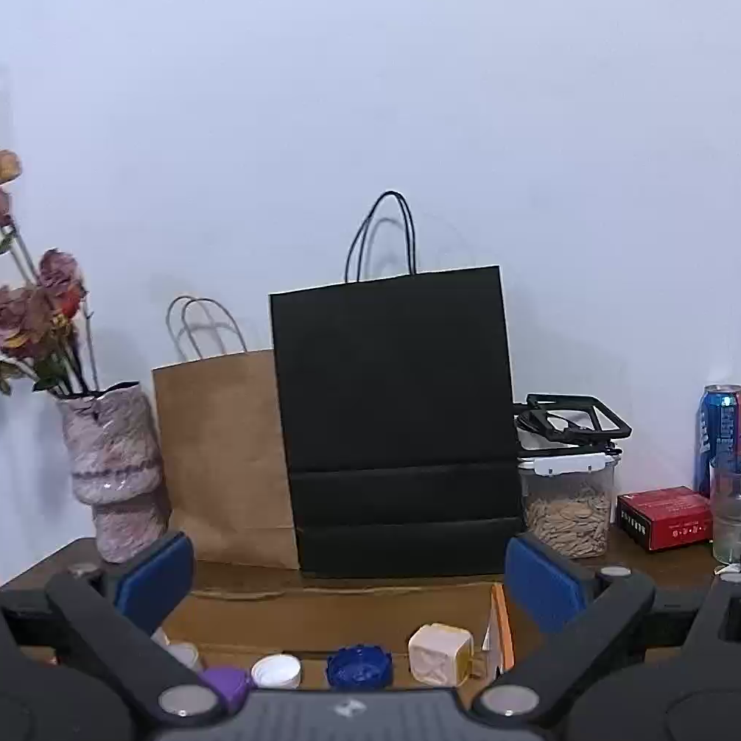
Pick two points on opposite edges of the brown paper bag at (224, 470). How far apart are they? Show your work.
True size ≈ 26.7 cm
Edges: (211, 356), (236, 563)
Size in pixels = √((236 − 211)² + (563 − 356)²) = 209 px
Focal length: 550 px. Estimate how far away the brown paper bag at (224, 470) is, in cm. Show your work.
Distance from the camera = focal length × true size / size in pixels = 550 × 26.7 / 209 = 70.3 cm
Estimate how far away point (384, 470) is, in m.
0.586
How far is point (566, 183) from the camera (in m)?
0.580
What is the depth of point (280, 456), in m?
0.650
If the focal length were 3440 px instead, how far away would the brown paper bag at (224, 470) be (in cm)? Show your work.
Distance from the camera = focal length × true size / size in pixels = 3440 × 26.7 / 209 = 439.5 cm
